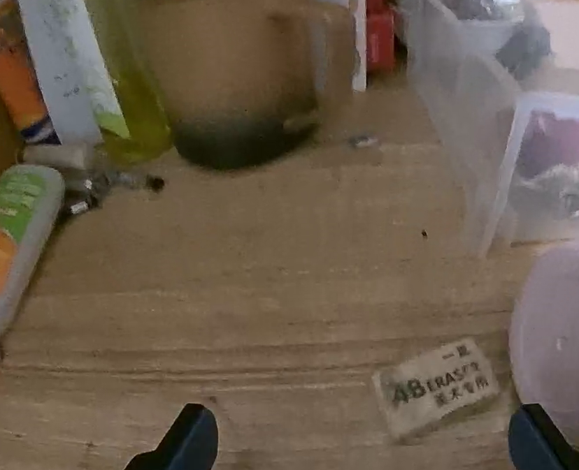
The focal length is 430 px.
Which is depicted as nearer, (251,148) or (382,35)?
(251,148)

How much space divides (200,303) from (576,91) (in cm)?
30.3

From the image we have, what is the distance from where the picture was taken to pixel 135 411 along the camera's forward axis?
0.146m

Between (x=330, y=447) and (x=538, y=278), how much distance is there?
0.086 metres

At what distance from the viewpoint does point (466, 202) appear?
18.9cm

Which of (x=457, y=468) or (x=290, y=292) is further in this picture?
(x=290, y=292)

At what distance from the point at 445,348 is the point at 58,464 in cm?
15.9

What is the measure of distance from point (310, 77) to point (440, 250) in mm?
105

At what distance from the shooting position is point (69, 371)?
0.163 m

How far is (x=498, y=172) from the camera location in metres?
0.142

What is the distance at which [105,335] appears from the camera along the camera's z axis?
173 mm

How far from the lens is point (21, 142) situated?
0.264m

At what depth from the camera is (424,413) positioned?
5.10 inches

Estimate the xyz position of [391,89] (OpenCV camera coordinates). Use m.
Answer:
(0.067, -0.104, 0.283)

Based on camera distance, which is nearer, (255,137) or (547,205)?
(547,205)

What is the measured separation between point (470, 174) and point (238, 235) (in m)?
0.111

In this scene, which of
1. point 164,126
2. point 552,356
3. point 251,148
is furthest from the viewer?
point 164,126

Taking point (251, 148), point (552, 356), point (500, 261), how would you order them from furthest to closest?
point (251, 148) > point (500, 261) > point (552, 356)

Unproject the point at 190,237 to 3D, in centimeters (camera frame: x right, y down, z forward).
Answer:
(-4.8, 0.1, 20.6)

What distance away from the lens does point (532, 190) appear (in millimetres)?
145

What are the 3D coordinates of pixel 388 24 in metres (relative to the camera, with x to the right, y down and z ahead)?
(0.058, -0.139, 0.251)

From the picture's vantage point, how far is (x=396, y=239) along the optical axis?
7.33 inches

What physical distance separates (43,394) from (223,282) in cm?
9.7
